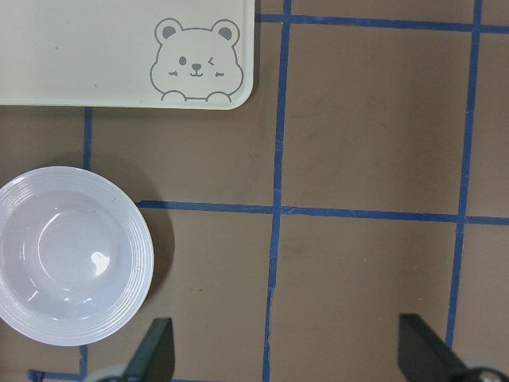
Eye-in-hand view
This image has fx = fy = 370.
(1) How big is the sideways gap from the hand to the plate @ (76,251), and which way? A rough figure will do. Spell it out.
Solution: two hundred forty-seven millimetres to the left
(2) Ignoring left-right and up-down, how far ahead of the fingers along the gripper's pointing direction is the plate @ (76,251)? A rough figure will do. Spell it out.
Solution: three hundred sixteen millimetres
